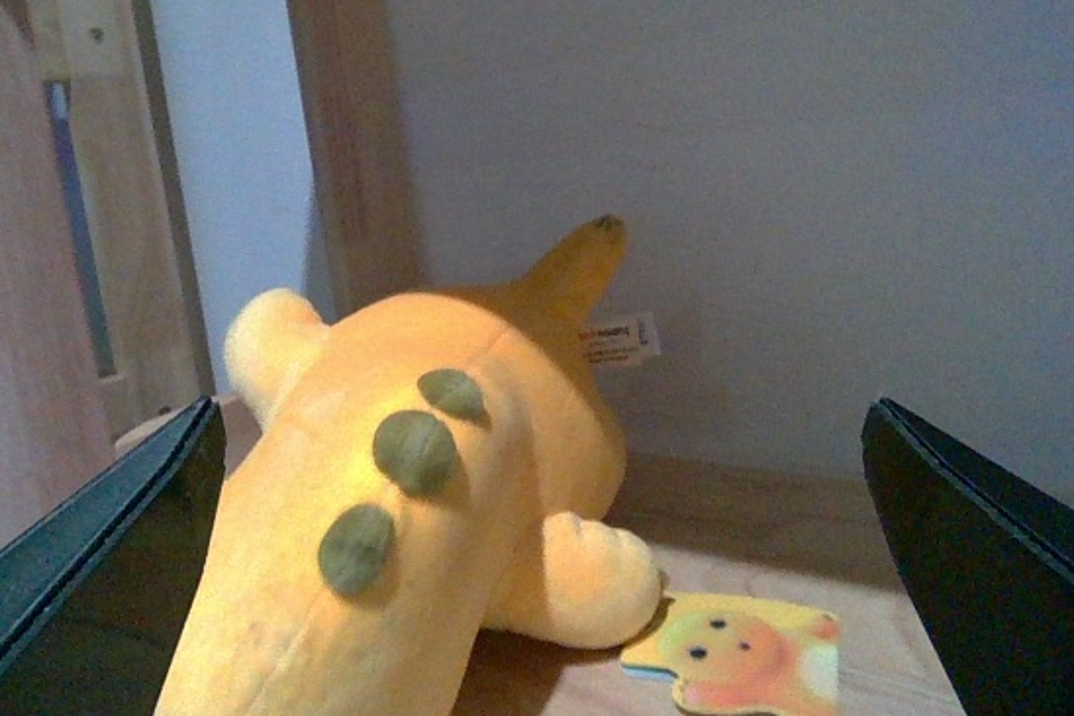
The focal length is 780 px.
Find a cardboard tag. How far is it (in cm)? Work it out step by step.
Position in the image: (741, 654)
Opposite edges: (624, 648), (837, 664)
Apparent size = √((837 − 624)² + (664 − 648)²) = 214 px
Physical size ≈ 7.5 cm
Distance = focal length × physical size ÷ apparent size = 780 × 7.5 ÷ 214 = 27.3 cm
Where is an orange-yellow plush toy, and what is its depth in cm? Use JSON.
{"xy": [416, 501], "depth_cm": 22.8}
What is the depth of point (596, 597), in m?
0.28
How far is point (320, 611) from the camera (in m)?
0.21
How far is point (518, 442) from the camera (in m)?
0.28
